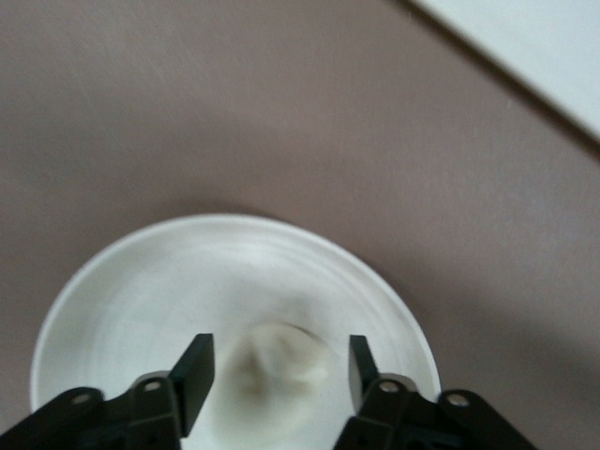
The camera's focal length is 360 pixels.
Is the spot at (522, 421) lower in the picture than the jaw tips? yes
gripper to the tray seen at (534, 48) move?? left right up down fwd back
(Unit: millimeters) 114 right / 143 up / 9 forward
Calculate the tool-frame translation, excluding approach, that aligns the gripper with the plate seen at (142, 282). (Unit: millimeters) 69 left / 34 up
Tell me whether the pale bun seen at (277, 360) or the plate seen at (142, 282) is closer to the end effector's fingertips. pale bun
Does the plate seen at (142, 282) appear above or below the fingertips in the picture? above
